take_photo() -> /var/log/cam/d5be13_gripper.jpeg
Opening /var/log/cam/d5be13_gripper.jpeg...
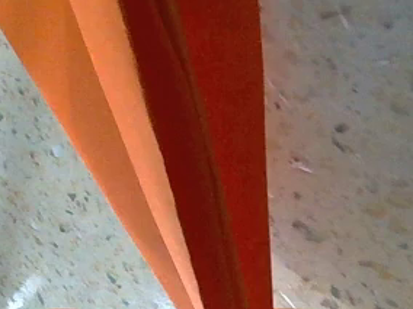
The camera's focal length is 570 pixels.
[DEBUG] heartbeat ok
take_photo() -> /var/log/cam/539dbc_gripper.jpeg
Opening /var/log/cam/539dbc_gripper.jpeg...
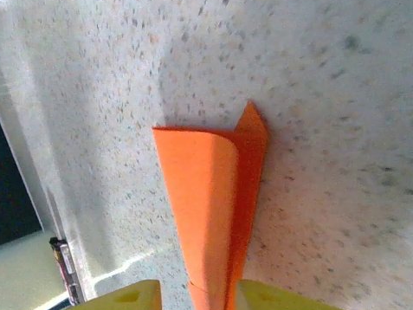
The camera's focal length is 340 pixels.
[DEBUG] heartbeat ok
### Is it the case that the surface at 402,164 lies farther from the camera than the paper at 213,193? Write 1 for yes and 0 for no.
0

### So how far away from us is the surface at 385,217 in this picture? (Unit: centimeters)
9.8 centimeters

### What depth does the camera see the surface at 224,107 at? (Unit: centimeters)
13.6 centimeters

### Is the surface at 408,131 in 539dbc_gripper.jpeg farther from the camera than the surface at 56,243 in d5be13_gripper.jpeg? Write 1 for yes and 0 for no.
0

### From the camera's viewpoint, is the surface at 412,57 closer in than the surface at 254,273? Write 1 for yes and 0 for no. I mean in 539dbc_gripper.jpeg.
1

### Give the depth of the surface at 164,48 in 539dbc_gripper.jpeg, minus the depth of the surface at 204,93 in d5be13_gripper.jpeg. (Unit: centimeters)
6.0 centimeters

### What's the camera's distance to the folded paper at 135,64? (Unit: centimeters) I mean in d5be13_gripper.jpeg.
8.7 centimeters

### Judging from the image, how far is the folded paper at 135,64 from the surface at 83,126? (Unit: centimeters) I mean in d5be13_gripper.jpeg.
4.7 centimeters

